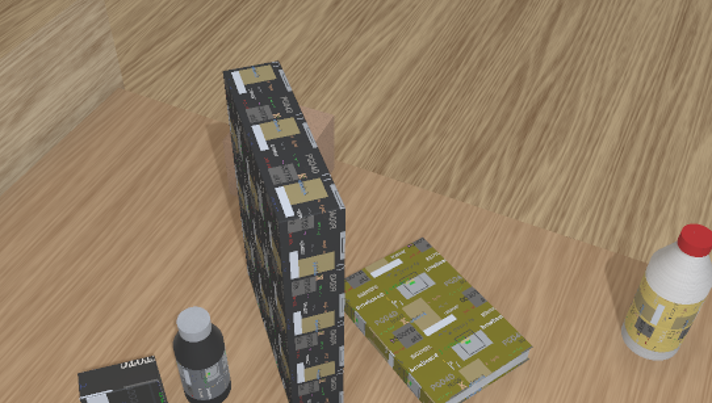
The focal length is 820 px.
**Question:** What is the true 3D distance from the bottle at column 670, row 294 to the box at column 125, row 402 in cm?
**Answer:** 51 centimetres.

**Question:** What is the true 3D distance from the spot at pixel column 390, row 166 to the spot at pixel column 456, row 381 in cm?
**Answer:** 148 centimetres.

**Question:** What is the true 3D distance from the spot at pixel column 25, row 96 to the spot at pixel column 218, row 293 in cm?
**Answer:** 35 centimetres.

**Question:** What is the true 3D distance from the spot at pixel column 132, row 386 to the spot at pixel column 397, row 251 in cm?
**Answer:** 33 centimetres.

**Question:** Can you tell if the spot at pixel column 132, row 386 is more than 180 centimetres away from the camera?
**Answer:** No.

